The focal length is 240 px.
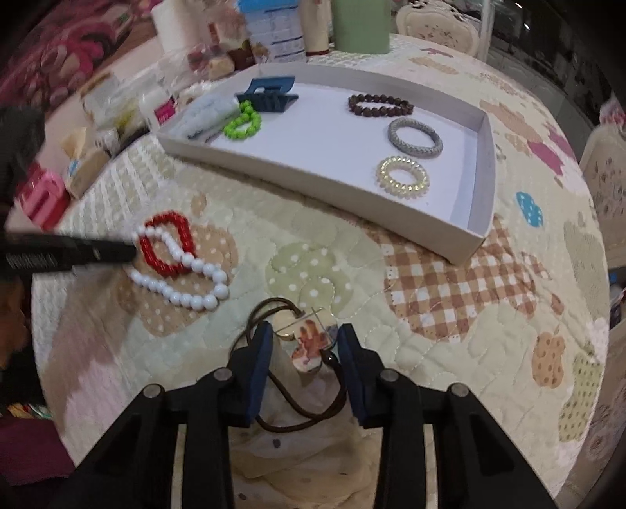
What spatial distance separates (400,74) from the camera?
0.277 meters

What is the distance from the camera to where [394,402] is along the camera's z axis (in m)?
0.062

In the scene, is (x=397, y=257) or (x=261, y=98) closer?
(x=397, y=257)

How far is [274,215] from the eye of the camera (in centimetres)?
17.1

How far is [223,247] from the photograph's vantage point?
16.5 cm

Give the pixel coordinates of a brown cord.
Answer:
(309, 339)

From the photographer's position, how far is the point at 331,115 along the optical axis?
0.220 m

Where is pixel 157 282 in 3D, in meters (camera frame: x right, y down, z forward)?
(-0.106, 0.011, 0.153)

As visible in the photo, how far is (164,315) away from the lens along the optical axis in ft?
0.486

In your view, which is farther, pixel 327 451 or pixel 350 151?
pixel 350 151

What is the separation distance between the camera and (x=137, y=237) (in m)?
0.172

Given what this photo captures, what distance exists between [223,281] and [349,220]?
9.4cm

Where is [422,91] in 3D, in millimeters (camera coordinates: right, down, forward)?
(143, -209, 201)

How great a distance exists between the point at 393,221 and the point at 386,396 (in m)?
0.105

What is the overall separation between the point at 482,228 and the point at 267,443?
180 millimetres

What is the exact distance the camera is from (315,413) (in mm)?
112

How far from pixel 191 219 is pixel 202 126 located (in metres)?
0.114

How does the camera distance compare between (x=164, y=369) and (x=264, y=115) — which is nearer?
(x=164, y=369)
